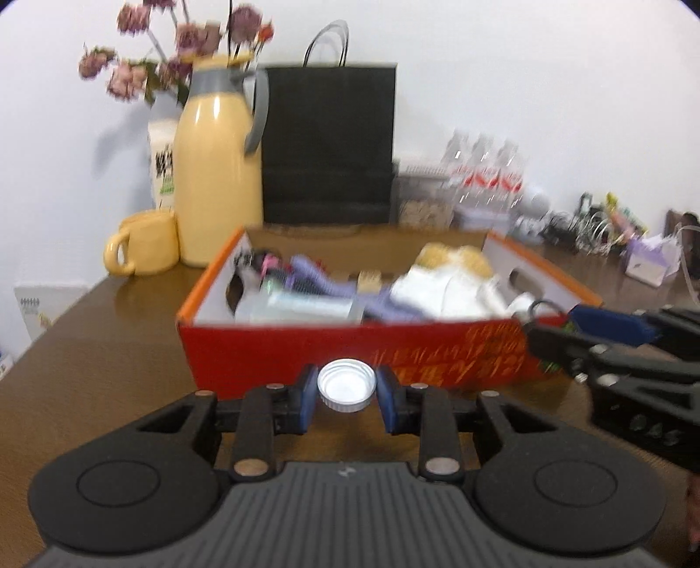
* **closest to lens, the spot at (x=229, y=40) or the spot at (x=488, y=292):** the spot at (x=488, y=292)
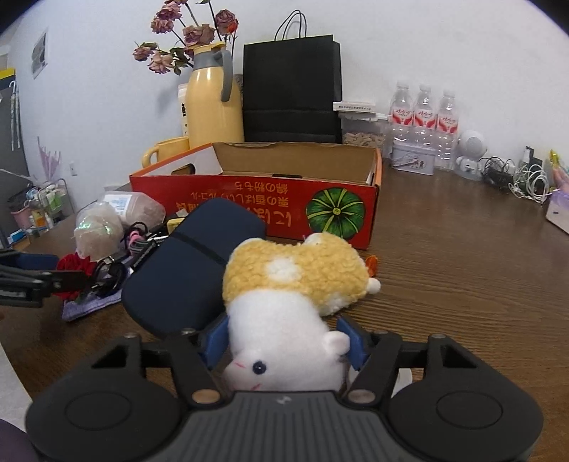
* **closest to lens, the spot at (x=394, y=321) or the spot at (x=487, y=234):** the spot at (x=394, y=321)
